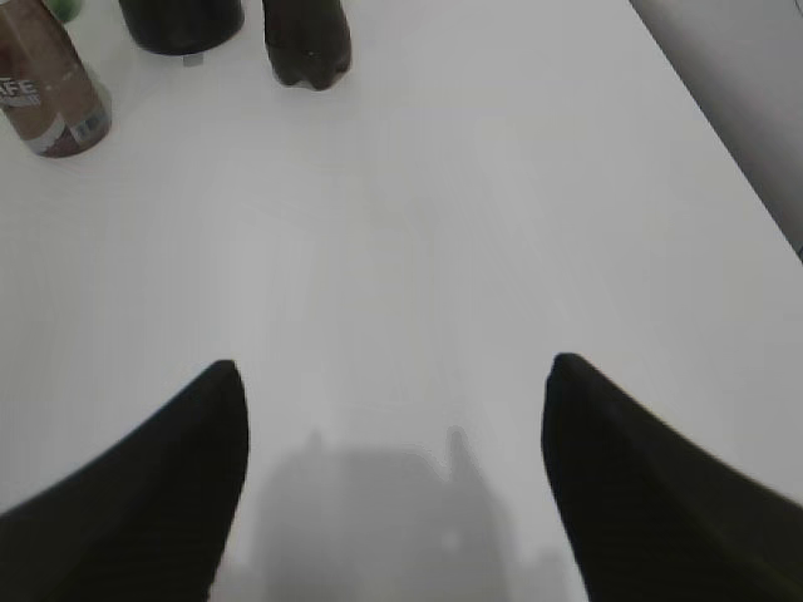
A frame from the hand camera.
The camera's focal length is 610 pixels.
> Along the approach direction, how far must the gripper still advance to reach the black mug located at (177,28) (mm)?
I'd say 372 mm.
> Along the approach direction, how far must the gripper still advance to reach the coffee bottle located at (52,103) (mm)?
I'd say 268 mm.
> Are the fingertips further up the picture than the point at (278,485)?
Yes.
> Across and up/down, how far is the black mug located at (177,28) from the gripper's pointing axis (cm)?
The gripper should go 14.7 cm left and 5.3 cm up.
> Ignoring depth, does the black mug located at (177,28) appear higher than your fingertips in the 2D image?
Yes.
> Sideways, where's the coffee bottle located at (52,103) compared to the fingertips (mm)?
Best guess: 192 mm left.
